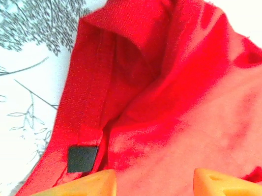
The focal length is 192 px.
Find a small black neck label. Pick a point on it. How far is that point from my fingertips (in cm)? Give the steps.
Where the fingertips would meet: pixel (155, 177), depth ~ 9.4 cm
Small black neck label: pixel (82, 158), depth ~ 11.6 cm
Ahead = object depth - fingertip depth = 11.6 - 9.4 = 2.2 cm
Right of the fingertips ~ -4.4 cm
Down from the fingertips ~ -0.3 cm
Total distance = sqrt(ahead**2 + right**2 + down**2) = sqrt(2.2**2 + (-4.4)**2 + (-0.3)**2) = 4.9 cm
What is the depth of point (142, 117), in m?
0.12
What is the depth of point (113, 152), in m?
0.12
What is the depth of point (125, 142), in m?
0.12
